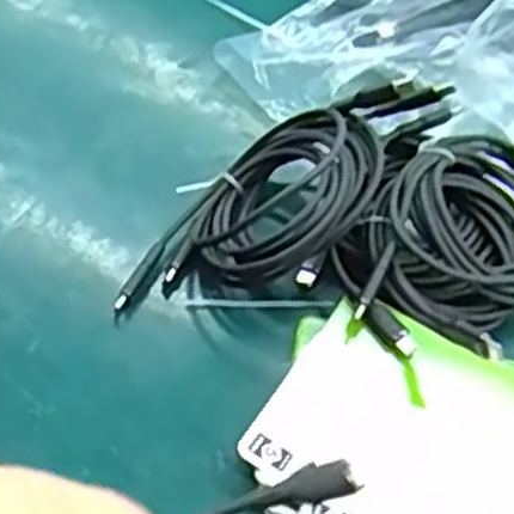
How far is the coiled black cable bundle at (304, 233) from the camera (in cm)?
45.1
